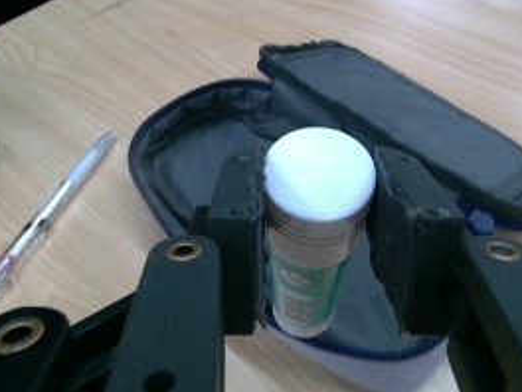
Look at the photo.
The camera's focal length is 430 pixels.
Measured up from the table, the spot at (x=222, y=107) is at 22 millimetres.
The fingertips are 145 millimetres off the table.
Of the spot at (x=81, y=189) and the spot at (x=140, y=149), the spot at (x=81, y=189) is lower.
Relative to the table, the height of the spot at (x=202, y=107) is 30 millimetres.
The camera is 237 millimetres above the table.
